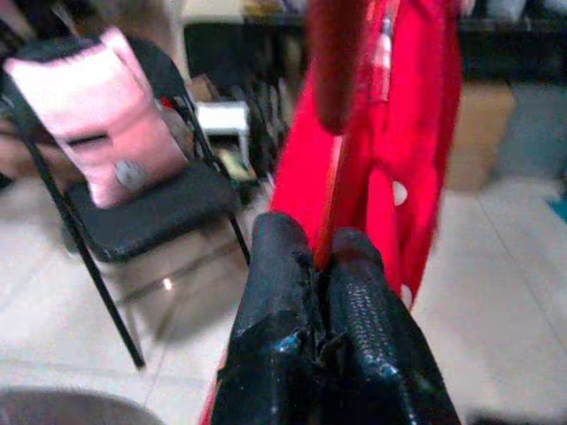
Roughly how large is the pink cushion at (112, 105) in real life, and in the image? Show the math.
Actual size ~ 25.8 cm
Edges: (54, 137), (150, 86)
Apparent size = sqrt((150 - 54)**2 + (137 - 86)**2) = 109 px
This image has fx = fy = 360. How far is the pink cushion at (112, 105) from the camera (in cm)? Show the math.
Depth = focal length * actual size / apparent size = 360 * 25.8 / 109 = 85.2 cm
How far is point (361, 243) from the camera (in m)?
0.080
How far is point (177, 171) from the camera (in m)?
1.034
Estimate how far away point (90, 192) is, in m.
0.948
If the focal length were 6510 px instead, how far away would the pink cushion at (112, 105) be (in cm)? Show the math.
Depth = focal length * actual size / apparent size = 6510 * 25.8 / 109 = 1540.9 cm
